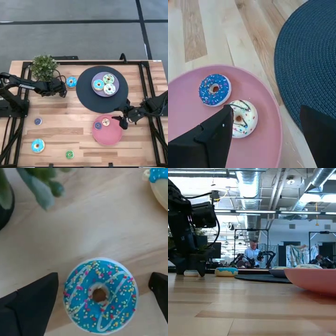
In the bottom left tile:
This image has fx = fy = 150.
The distance separating the small blue-iced donut at 99,295 from the fingertips is 0.01 m.
